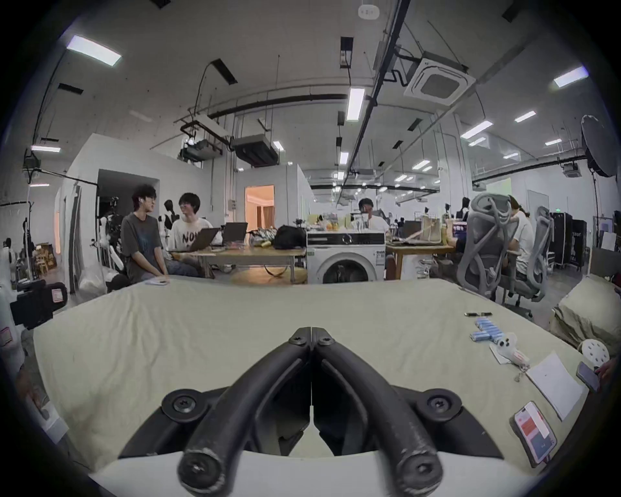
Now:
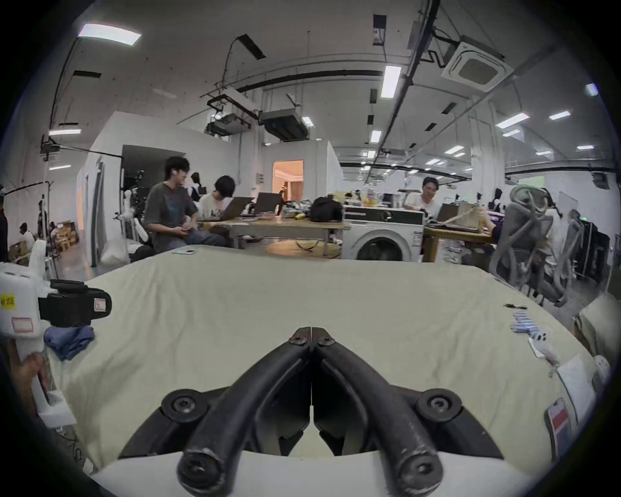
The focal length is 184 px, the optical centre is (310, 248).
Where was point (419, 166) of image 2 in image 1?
[388, 183]
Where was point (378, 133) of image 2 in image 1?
[346, 155]
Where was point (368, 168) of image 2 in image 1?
[339, 189]
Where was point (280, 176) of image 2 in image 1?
[253, 201]
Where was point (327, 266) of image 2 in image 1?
[289, 292]
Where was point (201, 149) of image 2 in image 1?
[174, 175]
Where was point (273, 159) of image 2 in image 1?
[244, 185]
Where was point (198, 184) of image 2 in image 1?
[171, 212]
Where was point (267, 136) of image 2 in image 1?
[238, 161]
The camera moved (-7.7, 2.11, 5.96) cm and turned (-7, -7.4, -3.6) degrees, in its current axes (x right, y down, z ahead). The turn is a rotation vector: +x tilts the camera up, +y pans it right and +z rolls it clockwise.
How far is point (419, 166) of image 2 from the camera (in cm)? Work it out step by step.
Same point in image 1: (388, 183)
Lens distortion: too large to triangulate
Depth by eye ≈ 664.8 cm
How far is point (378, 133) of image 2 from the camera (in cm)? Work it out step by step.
Same point in image 1: (346, 155)
Lens distortion: too large to triangulate
Depth by eye ≈ 543.2 cm
